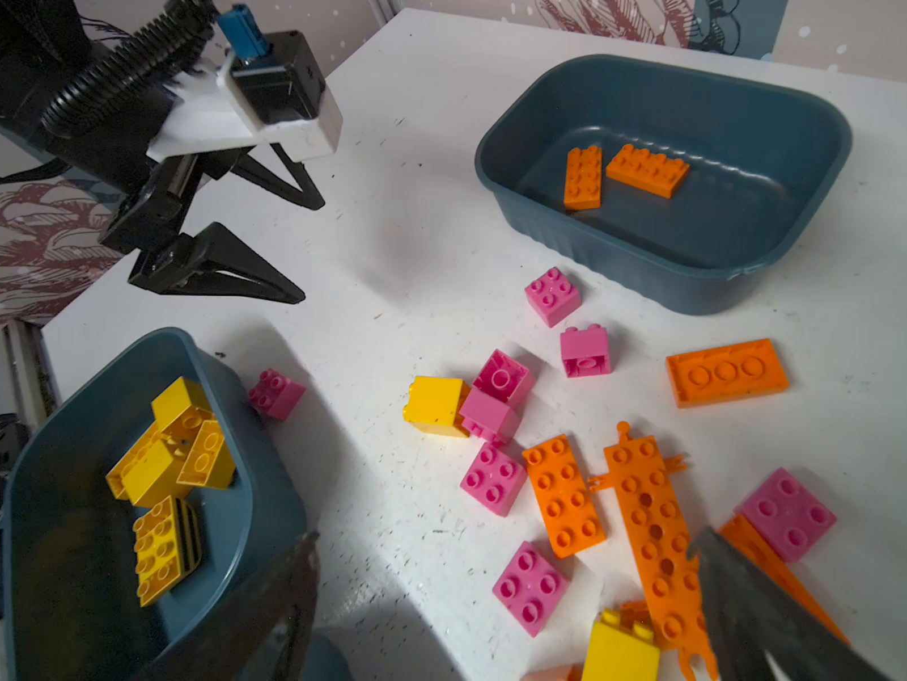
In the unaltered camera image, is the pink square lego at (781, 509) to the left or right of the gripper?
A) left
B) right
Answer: B)
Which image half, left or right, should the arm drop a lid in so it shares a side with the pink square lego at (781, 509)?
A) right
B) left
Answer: A)
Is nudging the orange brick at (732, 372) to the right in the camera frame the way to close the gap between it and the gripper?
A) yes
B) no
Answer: B)
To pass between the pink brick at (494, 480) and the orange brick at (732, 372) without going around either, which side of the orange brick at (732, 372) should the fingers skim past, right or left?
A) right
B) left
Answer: B)
